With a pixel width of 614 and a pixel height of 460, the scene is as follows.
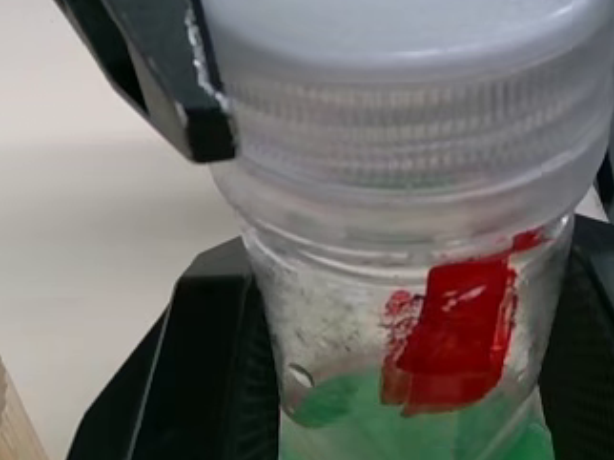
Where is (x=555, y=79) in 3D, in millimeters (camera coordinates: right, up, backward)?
(18, 11, -54)

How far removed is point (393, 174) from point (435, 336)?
2.1 centimetres

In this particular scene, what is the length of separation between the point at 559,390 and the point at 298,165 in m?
0.036

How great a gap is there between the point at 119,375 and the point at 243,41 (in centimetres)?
3.1

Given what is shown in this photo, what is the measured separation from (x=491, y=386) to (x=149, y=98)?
4.0 centimetres

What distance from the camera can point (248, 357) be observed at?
0.067 metres

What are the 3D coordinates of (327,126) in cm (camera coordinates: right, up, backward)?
(0.1, 0.8, -5.5)

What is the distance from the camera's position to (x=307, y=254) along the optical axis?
64mm

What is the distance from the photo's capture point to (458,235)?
0.061 meters

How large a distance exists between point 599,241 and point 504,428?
2.2 cm

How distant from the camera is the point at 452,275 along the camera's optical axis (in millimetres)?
66

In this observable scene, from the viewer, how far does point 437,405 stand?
0.076m

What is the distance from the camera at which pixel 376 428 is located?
7.8 cm

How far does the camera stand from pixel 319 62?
53mm

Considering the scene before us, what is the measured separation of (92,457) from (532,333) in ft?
0.130

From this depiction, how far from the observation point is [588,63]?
55 millimetres

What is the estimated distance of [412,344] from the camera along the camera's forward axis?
0.072 metres

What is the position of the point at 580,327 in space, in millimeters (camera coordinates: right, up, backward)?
(25, -9, -68)
